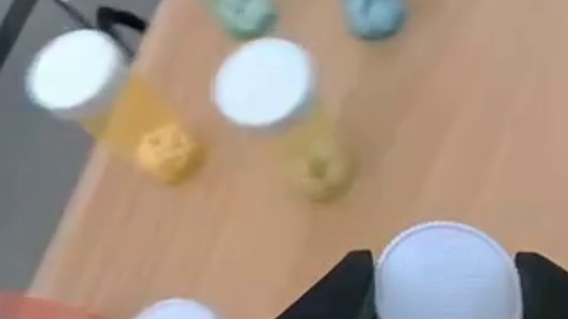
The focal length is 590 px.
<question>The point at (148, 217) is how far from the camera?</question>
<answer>Close to 21.0 centimetres.</answer>
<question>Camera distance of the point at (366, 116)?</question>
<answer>20.4 centimetres, roughly.</answer>
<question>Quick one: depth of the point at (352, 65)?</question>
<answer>Its depth is about 21.6 centimetres.</answer>
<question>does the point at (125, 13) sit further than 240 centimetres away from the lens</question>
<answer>Nope.</answer>
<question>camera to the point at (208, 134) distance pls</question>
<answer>It's 21.8 centimetres away.</answer>
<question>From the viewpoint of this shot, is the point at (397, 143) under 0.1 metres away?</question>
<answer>Nope.</answer>
